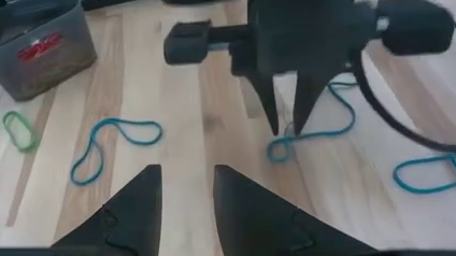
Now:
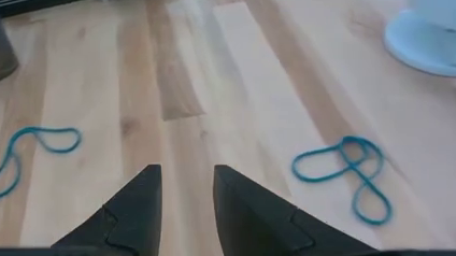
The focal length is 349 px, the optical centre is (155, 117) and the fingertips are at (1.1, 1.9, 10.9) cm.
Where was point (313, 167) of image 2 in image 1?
[419, 177]
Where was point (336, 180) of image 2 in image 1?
[447, 193]
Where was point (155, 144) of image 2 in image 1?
[239, 141]
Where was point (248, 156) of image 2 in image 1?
[342, 159]
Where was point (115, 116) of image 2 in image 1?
[197, 112]
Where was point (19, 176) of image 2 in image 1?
[102, 166]
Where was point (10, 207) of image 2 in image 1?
[94, 193]
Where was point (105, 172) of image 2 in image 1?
[189, 166]
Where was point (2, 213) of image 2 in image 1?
[87, 199]
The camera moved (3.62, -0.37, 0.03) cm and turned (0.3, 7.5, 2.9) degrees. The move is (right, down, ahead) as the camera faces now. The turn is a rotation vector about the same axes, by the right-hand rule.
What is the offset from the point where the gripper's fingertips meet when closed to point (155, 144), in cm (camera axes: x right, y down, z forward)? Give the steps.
In image 1: (239, 141)
Lens distortion: small
Without the rotation = (239, 141) rotated by (-0.3, -7.5, -2.9) degrees = (193, 139)
Parallax in x = 193 - 155 = 38 px
Pixels from centre = 193 - 155 = 38 px
Depth = (focal length * move right - pixels from centre * move ahead) / parallax = (349 * 3.62 - 38 * 0.03) / 38 = (1263.38 - 1.14) / 38 = 1262.24 / 38 = 33.2 cm
Right of the camera = (x - centre x) * depth / focal length = (155 - 155) * 33.2 / 349 = 0.0 cm
Down from the camera = (y - centre y) * depth / focal length = (144 - 117) * 33.2 / 349 = 2.6 cm
Offset = (right, down, depth) - fingertips = (0.0, 2.6, 33.2) - (1.1, 1.9, 10.9) = (-1.1, 0.7, 22.3) cm
Between the fingers? no
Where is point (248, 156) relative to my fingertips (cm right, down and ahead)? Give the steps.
In image 1: (342, 159)
Lens distortion: small
Without the rotation = (342, 159) rotated by (-0.3, -7.5, -2.9) degrees = (289, 151)
Parallax in x = 289 - 248 = 41 px
Pixels from centre = 289 - 155 = 134 px
Depth = (focal length * move right - pixels from centre * move ahead) / parallax = (349 * 3.62 - 134 * 0.03) / 41 = (1263.38 - 4.02) / 41 = 1259.36 / 41 = 30.7 cm
Right of the camera = (x - centre x) * depth / focal length = (248 - 155) * 30.7 / 349 = 8.2 cm
Down from the camera = (y - centre y) * depth / focal length = (156 - 117) * 30.7 / 349 = 3.4 cm
Offset = (right, down, depth) - fingertips = (8.2, 3.4, 30.7) - (1.1, 1.9, 10.9) = (7.1, 1.5, 19.8) cm
Between the fingers? no
